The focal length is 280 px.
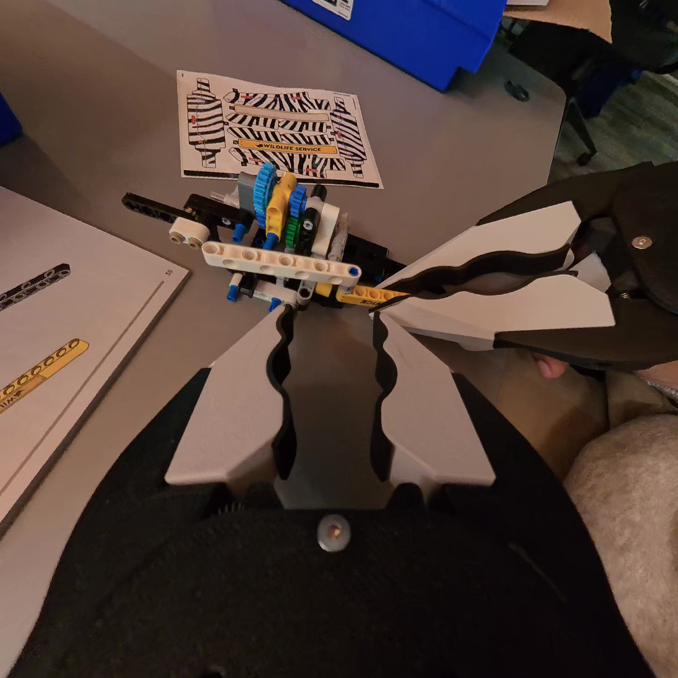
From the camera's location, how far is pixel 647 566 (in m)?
0.126

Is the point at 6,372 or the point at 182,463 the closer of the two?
the point at 182,463

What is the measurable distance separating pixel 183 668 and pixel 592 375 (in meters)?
0.290

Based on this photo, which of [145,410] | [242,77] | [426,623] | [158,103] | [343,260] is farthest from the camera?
[242,77]

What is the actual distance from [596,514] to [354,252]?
19.1cm

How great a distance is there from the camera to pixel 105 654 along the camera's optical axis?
0.038 m

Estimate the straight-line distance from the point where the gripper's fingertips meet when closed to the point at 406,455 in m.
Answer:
0.096

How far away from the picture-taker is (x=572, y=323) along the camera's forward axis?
0.370 ft

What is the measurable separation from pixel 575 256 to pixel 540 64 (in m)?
2.140

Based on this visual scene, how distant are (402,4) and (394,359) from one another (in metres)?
0.338

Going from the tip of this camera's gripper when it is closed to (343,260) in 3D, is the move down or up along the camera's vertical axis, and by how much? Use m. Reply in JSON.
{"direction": "up", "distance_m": 0.034}

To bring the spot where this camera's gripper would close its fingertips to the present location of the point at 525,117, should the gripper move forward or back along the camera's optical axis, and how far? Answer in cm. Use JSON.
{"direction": "forward", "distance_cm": 16.7}

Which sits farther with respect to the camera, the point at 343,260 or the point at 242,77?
the point at 242,77

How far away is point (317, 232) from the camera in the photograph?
0.142m

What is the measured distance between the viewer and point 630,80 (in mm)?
1595

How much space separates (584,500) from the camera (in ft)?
0.495

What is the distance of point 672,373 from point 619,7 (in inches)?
84.24

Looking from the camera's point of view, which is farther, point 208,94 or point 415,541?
point 208,94

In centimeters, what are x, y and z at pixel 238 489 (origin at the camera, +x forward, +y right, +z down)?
(6.4, -2.2, 3.4)

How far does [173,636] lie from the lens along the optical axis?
3.9 centimetres

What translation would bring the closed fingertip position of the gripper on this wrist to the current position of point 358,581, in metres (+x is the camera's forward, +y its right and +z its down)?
(-0.108, 0.003, 0.052)

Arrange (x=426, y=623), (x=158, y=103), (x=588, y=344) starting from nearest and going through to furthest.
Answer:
1. (x=426, y=623)
2. (x=588, y=344)
3. (x=158, y=103)

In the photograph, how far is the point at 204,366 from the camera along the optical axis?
5.87 inches

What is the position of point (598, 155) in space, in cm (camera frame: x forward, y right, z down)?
(171.6, 156.4, -110.4)

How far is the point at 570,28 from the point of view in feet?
4.202

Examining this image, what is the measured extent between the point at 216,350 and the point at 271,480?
0.099 m

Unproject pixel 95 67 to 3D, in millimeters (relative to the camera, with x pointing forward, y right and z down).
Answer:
(199, -170, -190)
